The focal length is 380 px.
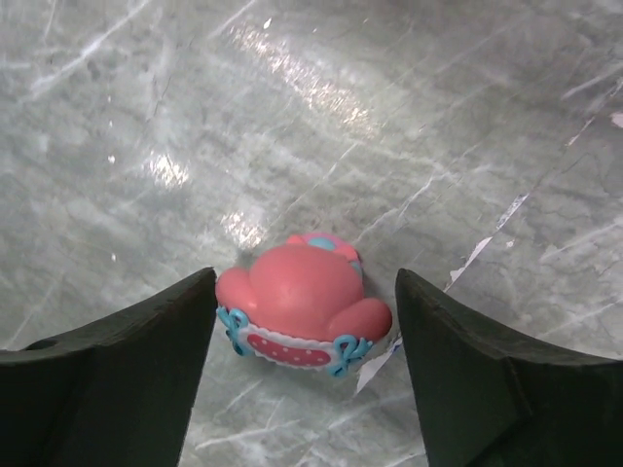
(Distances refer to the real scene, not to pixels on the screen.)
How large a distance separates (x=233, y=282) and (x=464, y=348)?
0.071 meters

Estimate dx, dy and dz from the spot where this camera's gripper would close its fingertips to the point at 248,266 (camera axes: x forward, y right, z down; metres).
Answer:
(0.019, -0.025, -0.003)

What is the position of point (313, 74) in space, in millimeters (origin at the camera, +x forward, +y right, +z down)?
(156, -2, -64)

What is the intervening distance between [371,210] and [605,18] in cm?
11.2

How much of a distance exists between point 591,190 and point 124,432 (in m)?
0.173

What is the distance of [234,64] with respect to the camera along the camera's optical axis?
159 millimetres

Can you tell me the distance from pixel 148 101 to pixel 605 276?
0.203 m

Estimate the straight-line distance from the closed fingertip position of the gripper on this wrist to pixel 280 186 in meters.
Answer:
0.041

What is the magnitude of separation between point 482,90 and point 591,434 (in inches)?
5.25

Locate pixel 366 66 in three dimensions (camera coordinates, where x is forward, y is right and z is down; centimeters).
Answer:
(15.3, 1.9, -6.6)

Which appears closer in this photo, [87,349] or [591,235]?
[87,349]

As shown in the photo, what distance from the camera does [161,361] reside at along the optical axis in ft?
0.324

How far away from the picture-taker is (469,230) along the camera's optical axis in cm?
15.5

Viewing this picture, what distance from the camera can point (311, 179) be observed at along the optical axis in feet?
0.527

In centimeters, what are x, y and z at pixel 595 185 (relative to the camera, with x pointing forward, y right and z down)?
(14.7, 10.8, -1.8)

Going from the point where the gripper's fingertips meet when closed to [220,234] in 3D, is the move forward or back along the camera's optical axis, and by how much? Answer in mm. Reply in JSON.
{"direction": "forward", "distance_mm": 19}

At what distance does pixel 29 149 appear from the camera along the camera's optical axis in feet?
0.574

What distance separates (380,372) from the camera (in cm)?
16.6

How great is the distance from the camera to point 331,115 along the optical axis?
0.514 feet

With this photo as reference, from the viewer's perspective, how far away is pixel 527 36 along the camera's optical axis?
0.475 feet

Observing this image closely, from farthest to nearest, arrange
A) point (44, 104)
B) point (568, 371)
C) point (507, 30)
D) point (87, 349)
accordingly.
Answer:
point (44, 104)
point (507, 30)
point (87, 349)
point (568, 371)

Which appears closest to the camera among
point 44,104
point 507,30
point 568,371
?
point 568,371

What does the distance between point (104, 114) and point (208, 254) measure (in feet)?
0.255

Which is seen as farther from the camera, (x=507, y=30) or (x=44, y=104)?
(x=44, y=104)

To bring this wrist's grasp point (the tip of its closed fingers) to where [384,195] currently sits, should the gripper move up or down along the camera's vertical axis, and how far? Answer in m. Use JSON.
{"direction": "up", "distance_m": 0.033}

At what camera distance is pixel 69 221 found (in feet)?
0.579

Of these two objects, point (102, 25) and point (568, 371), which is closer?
point (568, 371)
